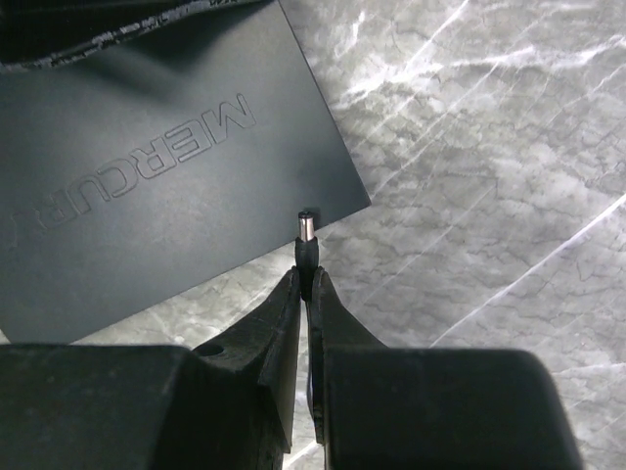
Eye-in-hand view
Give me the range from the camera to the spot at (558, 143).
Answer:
15.7 centimetres
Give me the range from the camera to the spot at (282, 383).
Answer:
8.3 centimetres
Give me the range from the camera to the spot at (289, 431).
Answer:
9.7 centimetres
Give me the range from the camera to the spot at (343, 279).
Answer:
17.5 centimetres
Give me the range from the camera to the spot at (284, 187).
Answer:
15.4 centimetres
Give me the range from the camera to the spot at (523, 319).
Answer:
17.9 centimetres
